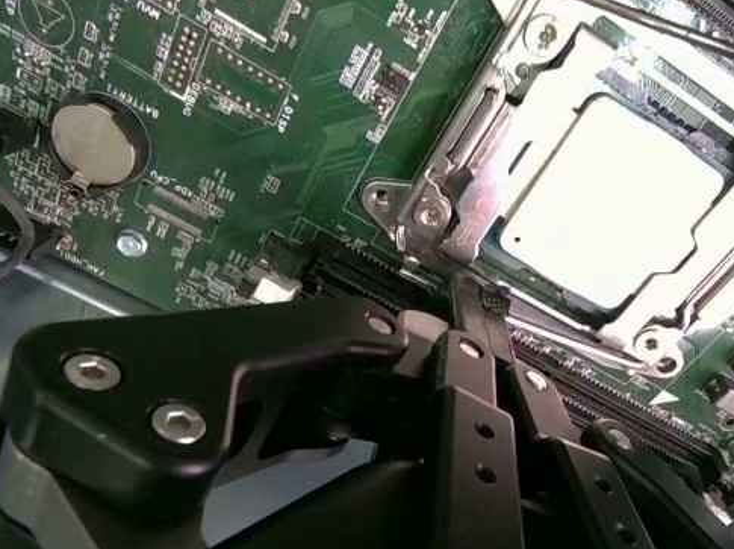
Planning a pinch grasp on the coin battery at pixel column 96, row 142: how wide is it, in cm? approx. 2.4 cm
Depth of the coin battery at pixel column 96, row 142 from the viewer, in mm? approx. 142 mm
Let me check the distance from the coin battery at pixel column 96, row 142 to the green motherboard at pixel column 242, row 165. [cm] approx. 3.4 cm
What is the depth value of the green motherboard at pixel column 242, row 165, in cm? approx. 14.9 cm
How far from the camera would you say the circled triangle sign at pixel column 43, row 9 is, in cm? approx. 13.3 cm
